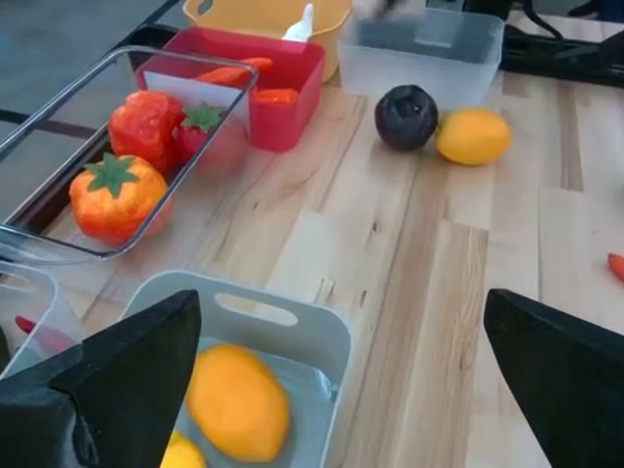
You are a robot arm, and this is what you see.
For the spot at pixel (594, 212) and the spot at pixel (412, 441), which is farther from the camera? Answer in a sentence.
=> Of the spot at pixel (594, 212) and the spot at pixel (412, 441), the one sitting further away is the spot at pixel (594, 212).
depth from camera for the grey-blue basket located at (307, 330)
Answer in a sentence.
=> The grey-blue basket located at (307, 330) sits 27.6 centimeters from the camera.
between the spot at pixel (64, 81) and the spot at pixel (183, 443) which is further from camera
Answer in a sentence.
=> Looking at the spot at pixel (64, 81) and the spot at pixel (183, 443), the one further back is the spot at pixel (64, 81).
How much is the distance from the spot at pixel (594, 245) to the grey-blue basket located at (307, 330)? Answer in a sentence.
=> The actual distance between the spot at pixel (594, 245) and the grey-blue basket located at (307, 330) is close to 28.6 centimeters.
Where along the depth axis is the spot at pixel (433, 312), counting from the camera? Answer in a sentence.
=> The distance from the camera to the spot at pixel (433, 312) is 34.1 centimeters.
